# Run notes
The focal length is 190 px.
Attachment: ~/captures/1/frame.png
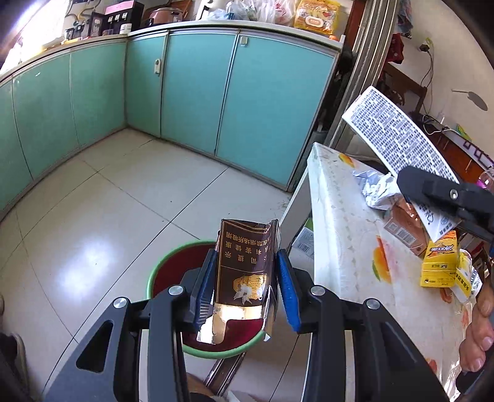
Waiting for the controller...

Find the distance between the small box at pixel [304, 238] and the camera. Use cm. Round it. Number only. 68
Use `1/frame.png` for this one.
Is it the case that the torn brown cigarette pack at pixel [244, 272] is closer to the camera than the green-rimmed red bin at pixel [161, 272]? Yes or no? yes
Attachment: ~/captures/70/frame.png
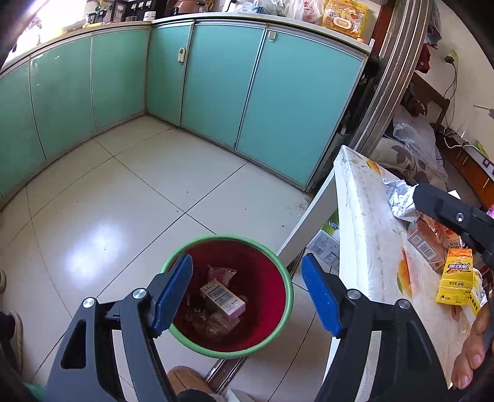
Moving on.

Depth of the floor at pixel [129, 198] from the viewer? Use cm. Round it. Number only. 67
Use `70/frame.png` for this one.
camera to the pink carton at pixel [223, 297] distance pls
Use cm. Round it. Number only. 41
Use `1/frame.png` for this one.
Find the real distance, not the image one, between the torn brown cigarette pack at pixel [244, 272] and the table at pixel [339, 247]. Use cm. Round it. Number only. 12
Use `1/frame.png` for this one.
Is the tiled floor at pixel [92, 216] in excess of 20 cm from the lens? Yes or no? yes
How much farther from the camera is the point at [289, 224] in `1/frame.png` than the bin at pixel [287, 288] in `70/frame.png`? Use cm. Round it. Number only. 17
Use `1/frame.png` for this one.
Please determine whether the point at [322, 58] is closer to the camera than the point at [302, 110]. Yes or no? yes
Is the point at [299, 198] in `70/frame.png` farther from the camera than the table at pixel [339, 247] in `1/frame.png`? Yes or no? yes
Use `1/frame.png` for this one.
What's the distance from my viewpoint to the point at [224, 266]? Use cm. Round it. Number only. 11
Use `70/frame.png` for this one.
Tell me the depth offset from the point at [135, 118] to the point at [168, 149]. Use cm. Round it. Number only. -18
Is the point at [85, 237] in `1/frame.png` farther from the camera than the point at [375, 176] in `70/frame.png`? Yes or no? yes
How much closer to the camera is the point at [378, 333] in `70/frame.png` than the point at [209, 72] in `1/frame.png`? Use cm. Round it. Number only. 61
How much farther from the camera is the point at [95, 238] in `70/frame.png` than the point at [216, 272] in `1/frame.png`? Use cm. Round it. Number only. 41
